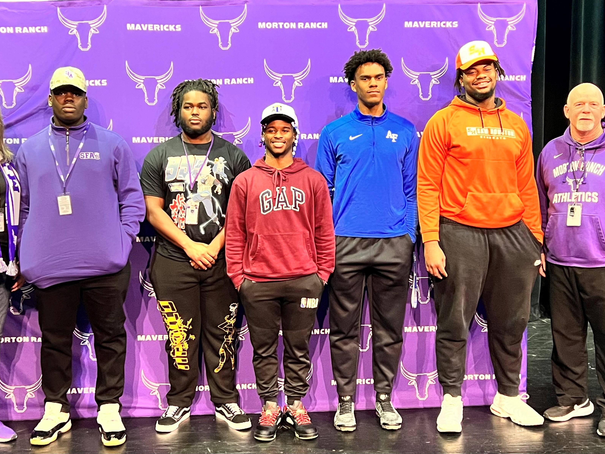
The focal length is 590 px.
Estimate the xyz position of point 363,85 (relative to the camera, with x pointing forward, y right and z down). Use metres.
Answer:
(3.14, 0.32, -0.75)

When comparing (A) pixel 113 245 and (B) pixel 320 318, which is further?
(B) pixel 320 318

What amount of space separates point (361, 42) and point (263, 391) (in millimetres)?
2041

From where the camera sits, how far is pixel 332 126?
3.23m

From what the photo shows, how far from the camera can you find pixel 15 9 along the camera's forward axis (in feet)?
10.7

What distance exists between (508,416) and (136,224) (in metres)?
2.29

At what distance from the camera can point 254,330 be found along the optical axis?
121 inches

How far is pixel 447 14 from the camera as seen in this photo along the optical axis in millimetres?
3437

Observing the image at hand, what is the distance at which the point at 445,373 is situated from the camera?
10.6 feet

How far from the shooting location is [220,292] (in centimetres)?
314

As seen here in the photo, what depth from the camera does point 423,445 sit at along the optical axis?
2.98 metres

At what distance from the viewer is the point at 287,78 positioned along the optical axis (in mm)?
3405

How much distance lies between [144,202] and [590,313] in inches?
96.1

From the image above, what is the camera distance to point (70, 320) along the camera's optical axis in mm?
3015

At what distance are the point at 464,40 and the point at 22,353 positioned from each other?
3.15 metres

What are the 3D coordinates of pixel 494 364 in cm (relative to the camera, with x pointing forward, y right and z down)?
(336, 108, 77)

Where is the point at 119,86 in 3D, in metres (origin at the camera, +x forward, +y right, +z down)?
(3.34, -1.05, -0.80)

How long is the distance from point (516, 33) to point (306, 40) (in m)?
1.23

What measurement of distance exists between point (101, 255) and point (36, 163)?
58 centimetres
